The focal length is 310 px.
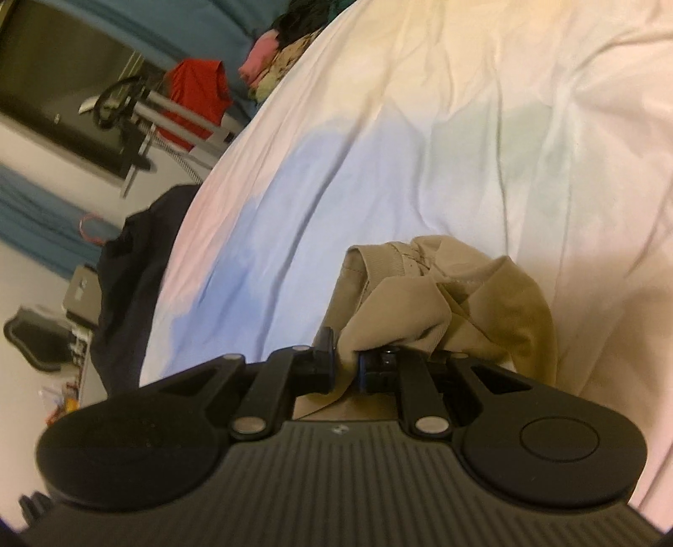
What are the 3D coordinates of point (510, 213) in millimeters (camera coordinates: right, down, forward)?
(87, -26, 146)

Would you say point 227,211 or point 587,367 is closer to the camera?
point 587,367

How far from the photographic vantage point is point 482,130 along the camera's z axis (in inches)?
6.85

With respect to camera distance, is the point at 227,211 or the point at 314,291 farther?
the point at 227,211

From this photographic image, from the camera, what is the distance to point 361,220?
0.703 ft

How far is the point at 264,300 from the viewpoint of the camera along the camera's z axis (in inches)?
10.13

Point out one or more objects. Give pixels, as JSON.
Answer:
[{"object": "bunched beige knit garment", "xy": [442, 303]}]

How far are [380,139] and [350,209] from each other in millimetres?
66

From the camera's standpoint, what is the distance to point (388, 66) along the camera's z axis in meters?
0.262

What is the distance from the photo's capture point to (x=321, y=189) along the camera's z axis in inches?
9.95

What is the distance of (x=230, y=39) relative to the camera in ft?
3.382

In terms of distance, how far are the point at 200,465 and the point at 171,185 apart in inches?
72.01

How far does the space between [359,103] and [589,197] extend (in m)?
0.219

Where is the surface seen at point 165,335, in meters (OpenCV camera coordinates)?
(-0.276, 0.110, 0.420)

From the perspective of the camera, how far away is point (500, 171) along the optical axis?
0.517 ft

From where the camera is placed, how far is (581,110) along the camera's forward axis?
0.126 m

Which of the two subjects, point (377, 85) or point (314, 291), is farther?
point (377, 85)

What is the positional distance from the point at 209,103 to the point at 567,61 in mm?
1157
